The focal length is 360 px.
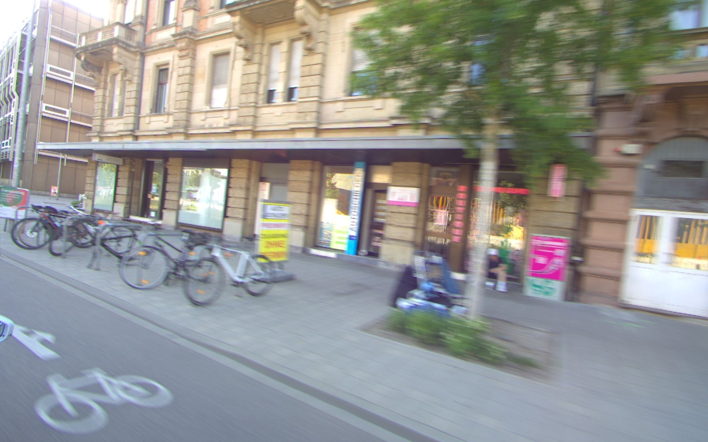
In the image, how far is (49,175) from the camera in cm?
4080

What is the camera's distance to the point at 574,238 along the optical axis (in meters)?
8.55

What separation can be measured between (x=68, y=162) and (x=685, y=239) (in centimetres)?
5229

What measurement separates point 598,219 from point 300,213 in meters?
8.60

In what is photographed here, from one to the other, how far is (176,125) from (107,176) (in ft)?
22.7

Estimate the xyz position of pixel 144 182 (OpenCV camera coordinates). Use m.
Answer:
(-10.34, -2.28, 17.86)

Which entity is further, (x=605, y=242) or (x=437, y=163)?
(x=437, y=163)

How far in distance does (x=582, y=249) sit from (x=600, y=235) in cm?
48

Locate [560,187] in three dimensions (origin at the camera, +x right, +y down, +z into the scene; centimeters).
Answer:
(454, -93, 807)

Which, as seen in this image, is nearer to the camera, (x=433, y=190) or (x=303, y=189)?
(x=433, y=190)

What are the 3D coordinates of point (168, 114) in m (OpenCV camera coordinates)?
(-8.68, -5.19, 16.86)

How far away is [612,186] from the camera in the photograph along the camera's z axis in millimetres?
8099

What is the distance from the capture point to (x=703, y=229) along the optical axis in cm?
764

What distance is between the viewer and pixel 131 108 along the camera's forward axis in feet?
59.2

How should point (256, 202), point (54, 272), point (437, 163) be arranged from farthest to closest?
point (256, 202)
point (437, 163)
point (54, 272)

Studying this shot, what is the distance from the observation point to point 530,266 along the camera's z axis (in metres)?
8.62

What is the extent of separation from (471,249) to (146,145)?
1282cm

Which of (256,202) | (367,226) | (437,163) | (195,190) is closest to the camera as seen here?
(437,163)

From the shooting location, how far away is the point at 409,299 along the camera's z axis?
6.11m

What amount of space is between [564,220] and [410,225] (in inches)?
153

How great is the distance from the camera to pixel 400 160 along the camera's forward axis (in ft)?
34.6

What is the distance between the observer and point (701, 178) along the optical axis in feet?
25.1

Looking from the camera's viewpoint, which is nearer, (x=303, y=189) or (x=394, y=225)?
(x=394, y=225)
